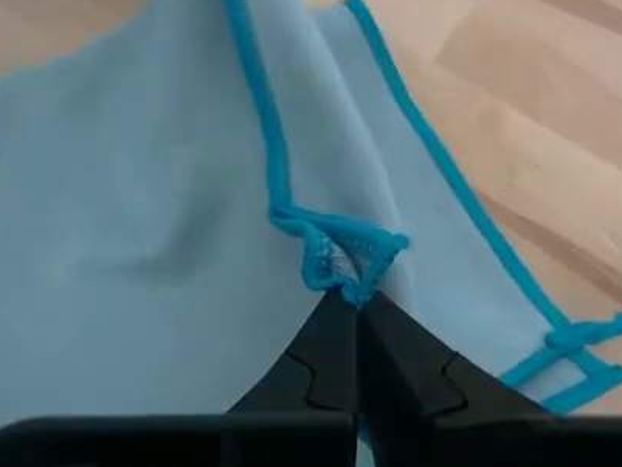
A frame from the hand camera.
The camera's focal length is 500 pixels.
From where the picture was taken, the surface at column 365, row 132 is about 190 mm away.
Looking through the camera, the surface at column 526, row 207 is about 194 mm away.
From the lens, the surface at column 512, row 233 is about 189 mm away.
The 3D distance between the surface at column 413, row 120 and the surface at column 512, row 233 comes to 60 mm.
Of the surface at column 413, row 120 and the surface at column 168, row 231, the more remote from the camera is the surface at column 413, row 120.
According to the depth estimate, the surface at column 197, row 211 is 176 mm from the camera.
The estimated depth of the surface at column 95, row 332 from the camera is 161 mm.
